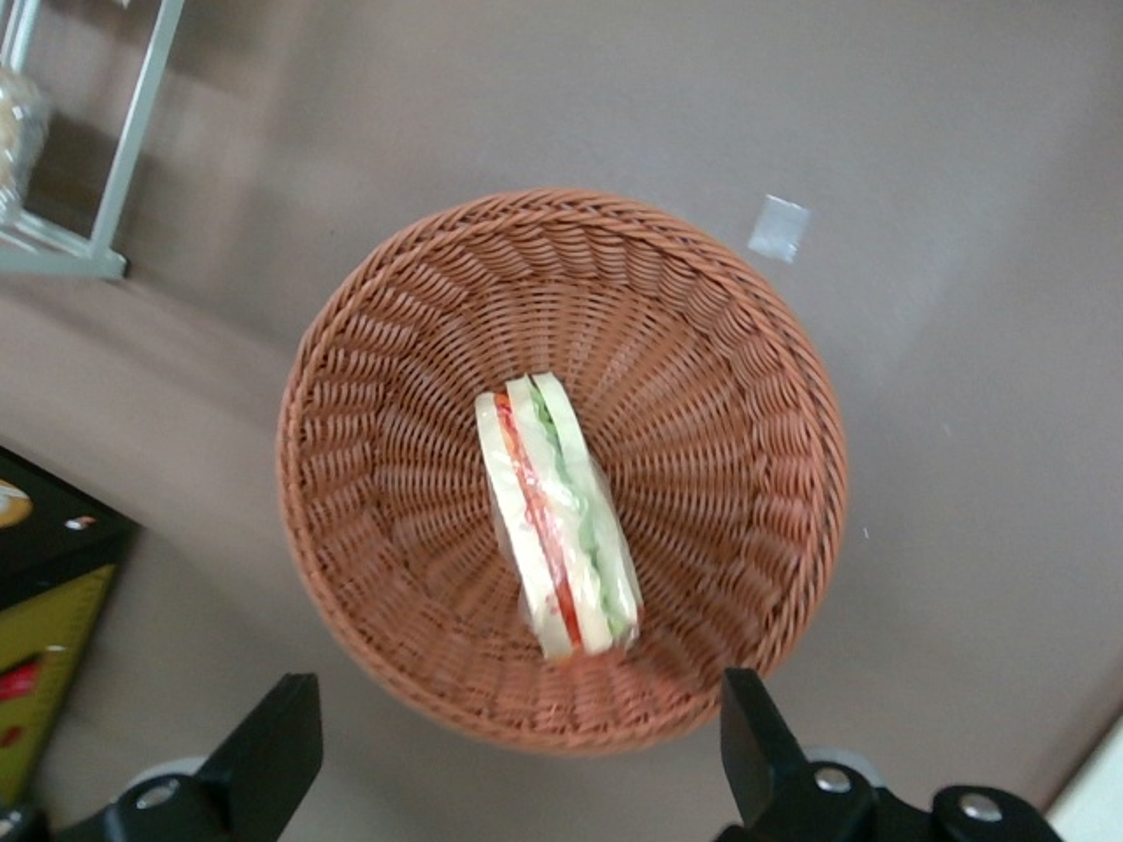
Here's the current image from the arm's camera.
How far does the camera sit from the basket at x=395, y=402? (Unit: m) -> It's roughly 0.396m from the lens.
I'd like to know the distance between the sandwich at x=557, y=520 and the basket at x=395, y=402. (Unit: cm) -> Roughly 14.0cm in a straight line.
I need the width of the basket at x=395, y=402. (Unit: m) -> Probably around 0.290m.
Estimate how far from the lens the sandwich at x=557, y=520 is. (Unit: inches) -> Depth: 12.2in.
